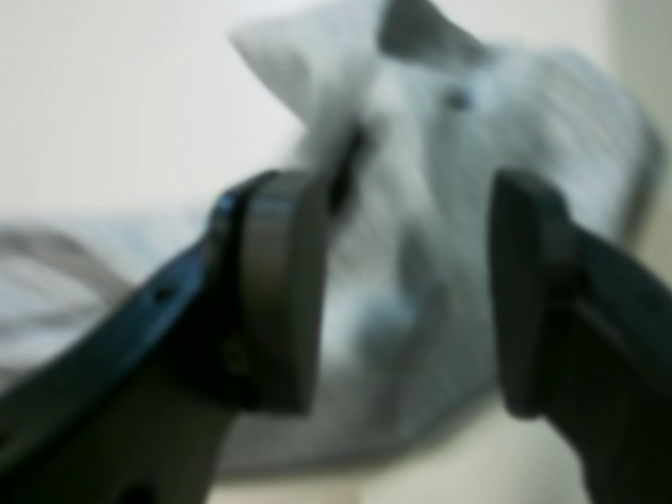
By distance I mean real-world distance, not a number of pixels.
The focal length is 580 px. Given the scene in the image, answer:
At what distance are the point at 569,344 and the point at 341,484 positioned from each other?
0.414 ft

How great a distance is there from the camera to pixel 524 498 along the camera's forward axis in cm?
17.5

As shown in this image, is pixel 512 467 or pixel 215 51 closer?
pixel 512 467

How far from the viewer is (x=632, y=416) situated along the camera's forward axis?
2.60 inches

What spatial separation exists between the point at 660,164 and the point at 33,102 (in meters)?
0.299

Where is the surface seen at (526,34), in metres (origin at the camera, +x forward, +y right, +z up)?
(0.283, 0.096, 0.109)

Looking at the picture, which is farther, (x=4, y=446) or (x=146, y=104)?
(x=146, y=104)

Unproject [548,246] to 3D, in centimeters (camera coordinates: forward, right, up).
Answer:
(8.1, 3.1, 0.1)

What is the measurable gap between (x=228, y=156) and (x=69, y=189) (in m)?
0.071

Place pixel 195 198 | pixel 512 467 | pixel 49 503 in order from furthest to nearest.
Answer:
pixel 195 198
pixel 512 467
pixel 49 503

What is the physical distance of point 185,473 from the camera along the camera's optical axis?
81 millimetres

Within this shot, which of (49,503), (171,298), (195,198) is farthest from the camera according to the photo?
(195,198)

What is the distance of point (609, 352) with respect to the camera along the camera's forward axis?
6.9 cm

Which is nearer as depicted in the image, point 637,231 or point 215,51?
point 637,231

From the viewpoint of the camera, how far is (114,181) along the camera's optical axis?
0.272 meters

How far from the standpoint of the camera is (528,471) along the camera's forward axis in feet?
0.587

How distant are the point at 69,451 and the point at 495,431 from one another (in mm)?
155

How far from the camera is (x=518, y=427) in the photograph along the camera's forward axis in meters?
0.186

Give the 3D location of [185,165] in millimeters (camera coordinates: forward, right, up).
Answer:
(271, -66, 39)

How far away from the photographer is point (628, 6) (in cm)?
28.2

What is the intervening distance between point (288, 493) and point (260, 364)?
0.375ft

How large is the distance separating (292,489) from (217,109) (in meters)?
0.180

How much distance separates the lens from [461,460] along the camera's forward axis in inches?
7.24
